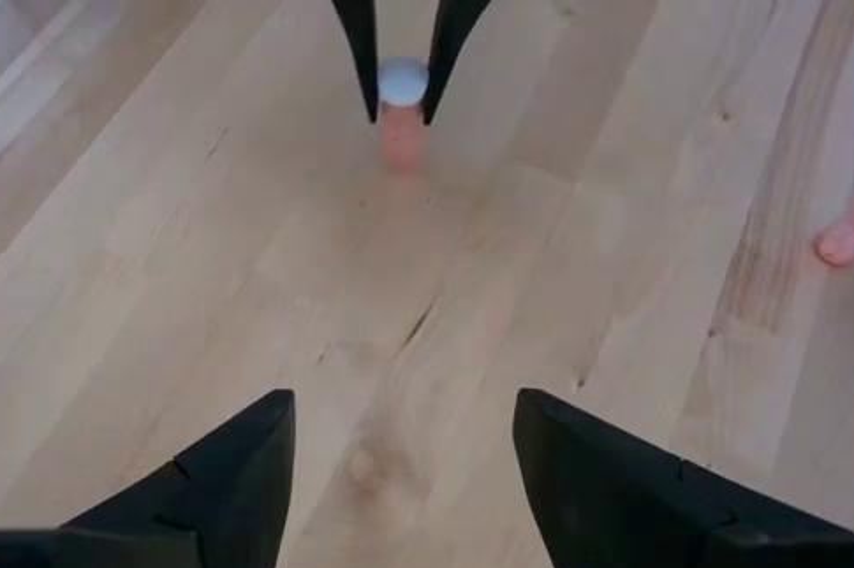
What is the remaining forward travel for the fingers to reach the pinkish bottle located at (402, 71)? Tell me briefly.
About 0.210 m along the axis.
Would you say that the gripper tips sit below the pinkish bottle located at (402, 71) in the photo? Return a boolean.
True.
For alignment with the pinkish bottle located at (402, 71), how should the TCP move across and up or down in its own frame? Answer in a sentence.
It's 0.015 m right and 0.076 m up in the gripper's frame.
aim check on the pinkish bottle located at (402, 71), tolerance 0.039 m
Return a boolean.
False
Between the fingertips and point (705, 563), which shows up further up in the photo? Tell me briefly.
The fingertips are further up in the photo.
